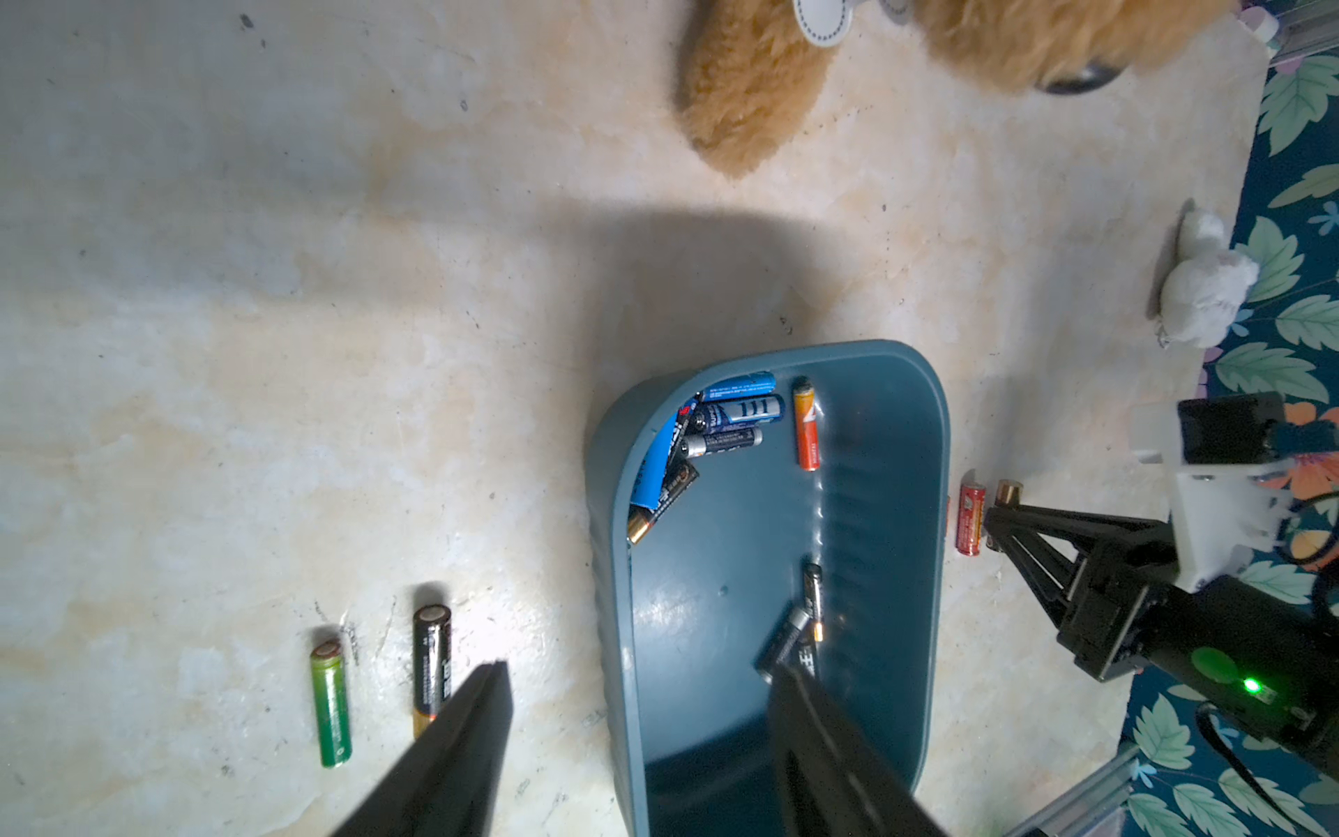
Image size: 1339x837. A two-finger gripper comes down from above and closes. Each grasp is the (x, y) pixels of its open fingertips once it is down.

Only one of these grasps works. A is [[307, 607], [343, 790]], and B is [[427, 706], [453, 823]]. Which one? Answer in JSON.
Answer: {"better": "A", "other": "misses"}

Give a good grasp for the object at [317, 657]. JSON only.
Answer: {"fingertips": [[282, 714], [381, 687]]}

